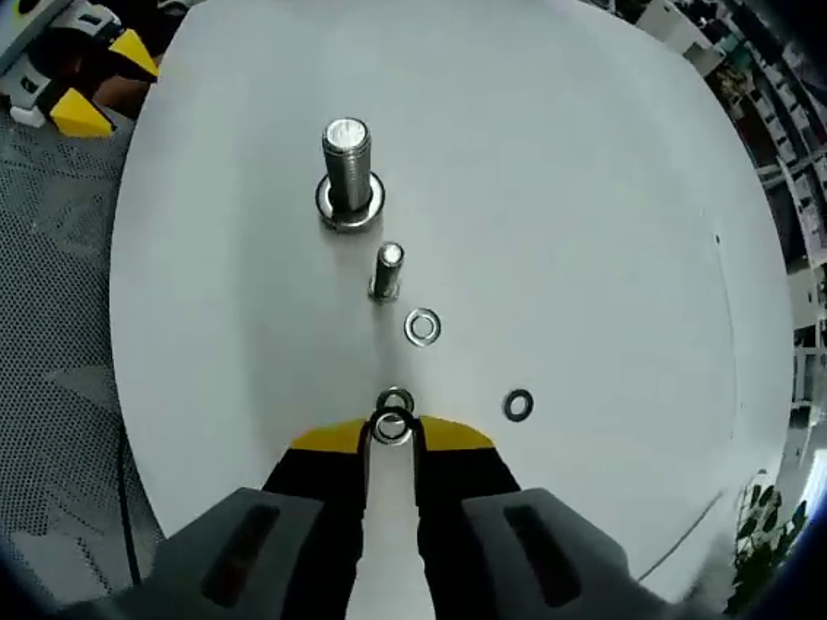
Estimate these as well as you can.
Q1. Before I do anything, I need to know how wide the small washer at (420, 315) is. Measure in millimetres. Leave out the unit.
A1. 20

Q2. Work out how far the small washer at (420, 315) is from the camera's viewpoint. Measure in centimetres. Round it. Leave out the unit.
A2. 16

